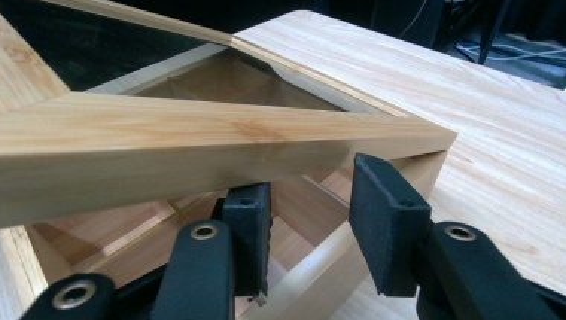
Operator: Please determine whether the spot at pixel x=271, y=43 is closer to the camera than the spot at pixel x=438, y=162. (yes/no)
Robot: no
Operator: How far from the camera would you say the spot at pixel x=513, y=97 is?
Robot: around 37.6 centimetres
Operator: Depth of the spot at pixel x=331, y=88 from the viewer?
Robot: around 25.5 centimetres
Operator: Distance of the spot at pixel x=63, y=226 from the lens?
Robot: around 20.6 centimetres
Operator: From where the camera is, is the spot at pixel x=563, y=115 the more distant one compared to the spot at pixel x=563, y=171? (yes/no)
Robot: yes
